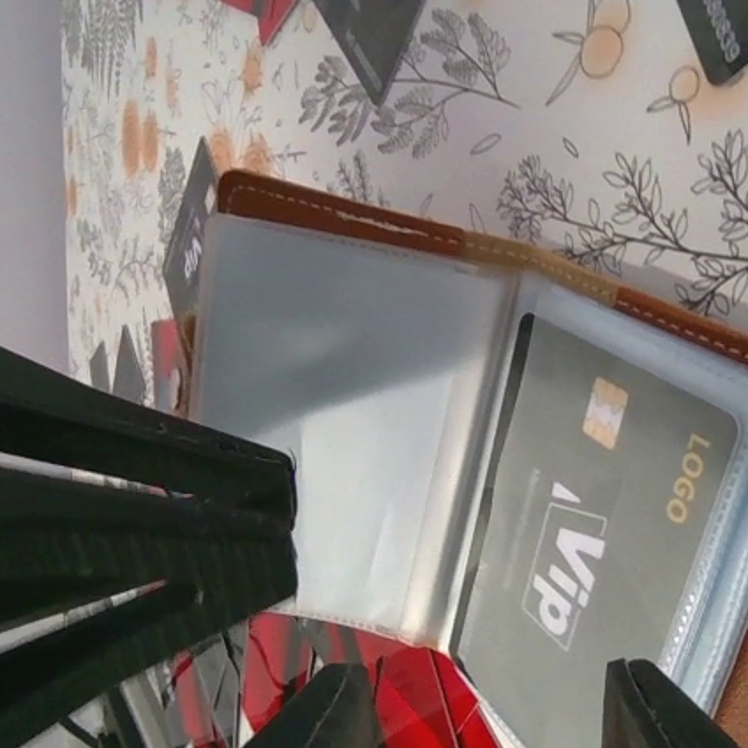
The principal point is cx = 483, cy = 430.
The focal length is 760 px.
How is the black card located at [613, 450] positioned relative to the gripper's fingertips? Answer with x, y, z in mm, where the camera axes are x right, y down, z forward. (21, -30, 38)
